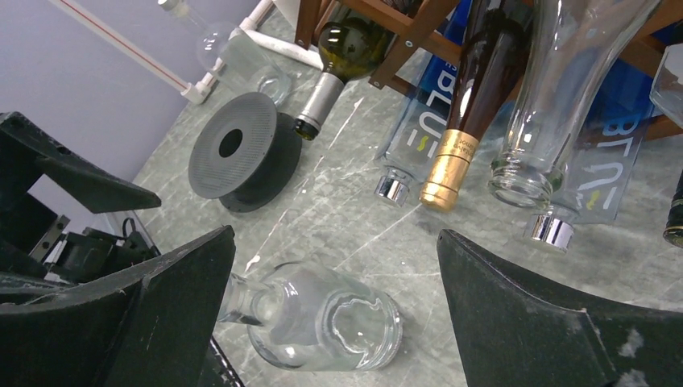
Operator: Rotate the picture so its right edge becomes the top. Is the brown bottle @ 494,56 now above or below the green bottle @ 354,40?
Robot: above
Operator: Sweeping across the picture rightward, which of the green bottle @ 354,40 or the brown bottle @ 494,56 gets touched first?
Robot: the green bottle
